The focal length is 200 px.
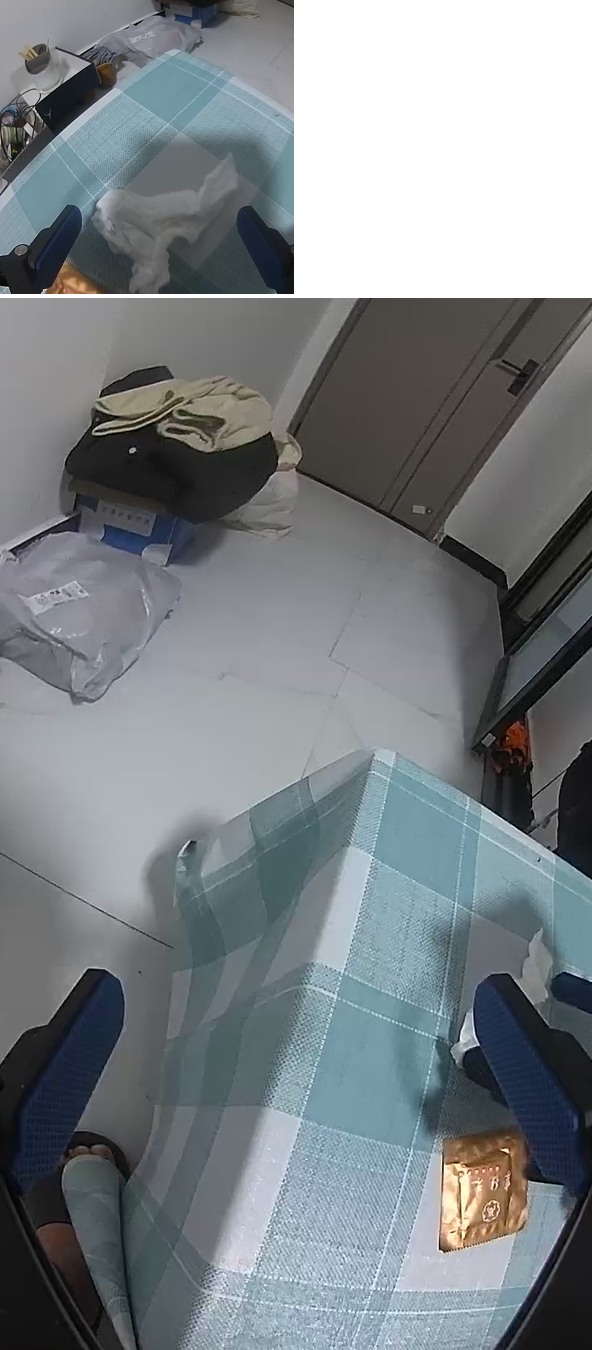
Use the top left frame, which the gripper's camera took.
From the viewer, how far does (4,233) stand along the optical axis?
0.432 feet

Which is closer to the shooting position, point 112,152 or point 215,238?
point 215,238

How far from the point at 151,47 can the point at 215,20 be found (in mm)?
667

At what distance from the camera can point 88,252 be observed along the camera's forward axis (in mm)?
119

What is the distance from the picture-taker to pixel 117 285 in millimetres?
106

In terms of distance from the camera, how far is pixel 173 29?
0.783 metres

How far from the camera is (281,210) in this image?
109 millimetres

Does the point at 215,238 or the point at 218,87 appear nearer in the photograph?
the point at 215,238

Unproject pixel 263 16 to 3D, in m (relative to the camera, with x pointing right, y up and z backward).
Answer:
(0.858, 1.008, -1.075)

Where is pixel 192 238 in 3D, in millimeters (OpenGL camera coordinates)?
(28, -57, -113)

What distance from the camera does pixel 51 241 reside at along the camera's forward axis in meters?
0.075

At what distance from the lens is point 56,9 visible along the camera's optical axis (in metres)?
0.652

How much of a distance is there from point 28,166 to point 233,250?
0.181m

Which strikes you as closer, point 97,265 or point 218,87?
point 97,265

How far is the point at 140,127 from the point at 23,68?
852 millimetres

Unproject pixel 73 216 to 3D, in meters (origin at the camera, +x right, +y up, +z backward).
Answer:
(-0.041, -0.038, -0.100)

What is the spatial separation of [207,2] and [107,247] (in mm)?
1027

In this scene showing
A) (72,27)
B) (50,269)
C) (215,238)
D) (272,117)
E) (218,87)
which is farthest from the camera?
(72,27)

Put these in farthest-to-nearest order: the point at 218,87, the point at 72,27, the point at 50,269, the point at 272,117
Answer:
the point at 72,27 → the point at 218,87 → the point at 272,117 → the point at 50,269

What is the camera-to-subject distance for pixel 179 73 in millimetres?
186

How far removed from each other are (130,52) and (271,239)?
2.825 feet

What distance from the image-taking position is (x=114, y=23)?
2.939ft

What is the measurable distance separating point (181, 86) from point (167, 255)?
14.2 cm
